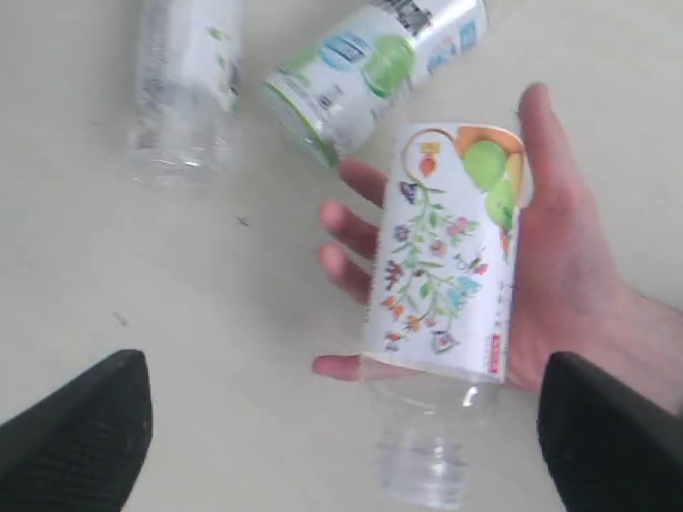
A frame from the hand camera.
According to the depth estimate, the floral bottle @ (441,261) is 206 millimeters from the camera.
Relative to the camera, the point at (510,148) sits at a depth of 215 millimeters.
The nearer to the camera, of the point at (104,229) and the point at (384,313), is the point at (384,313).
